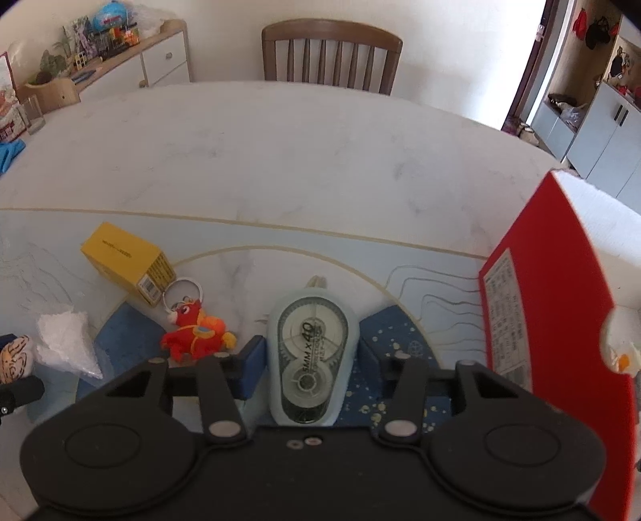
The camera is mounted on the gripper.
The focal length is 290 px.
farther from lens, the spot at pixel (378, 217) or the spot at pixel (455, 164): spot at pixel (455, 164)
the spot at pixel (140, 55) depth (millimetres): 589
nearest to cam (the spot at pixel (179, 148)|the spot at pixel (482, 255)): spot at pixel (482, 255)
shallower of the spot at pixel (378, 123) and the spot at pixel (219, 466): spot at pixel (219, 466)
